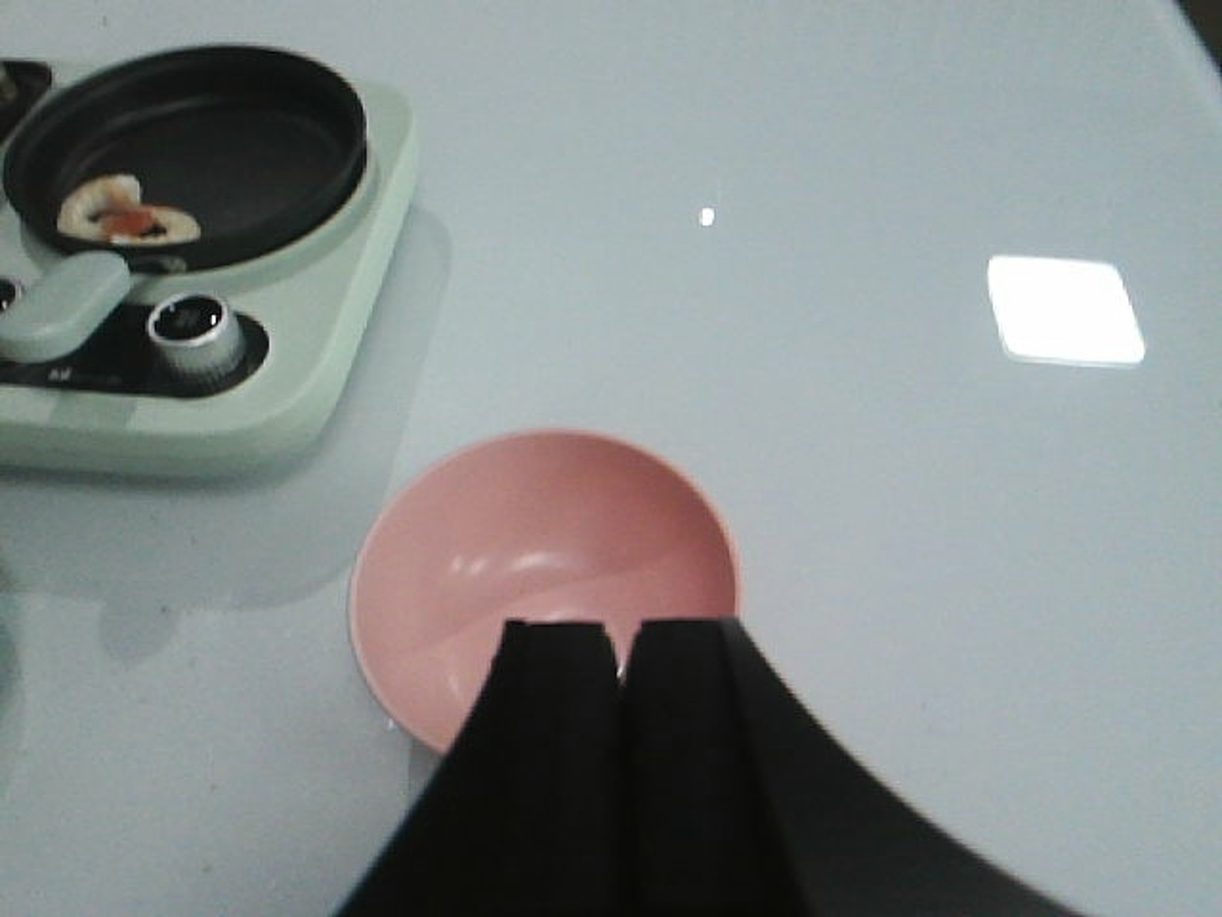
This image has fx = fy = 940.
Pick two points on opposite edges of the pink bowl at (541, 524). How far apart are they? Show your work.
Actual span ≈ 13.7 cm
Opposite edges: (353, 646), (694, 487)
Apparent span = √((694 − 353)² + (646 − 487)²) = 376 px
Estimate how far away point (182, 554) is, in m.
0.401
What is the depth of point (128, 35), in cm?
67.7
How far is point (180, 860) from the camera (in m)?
0.321
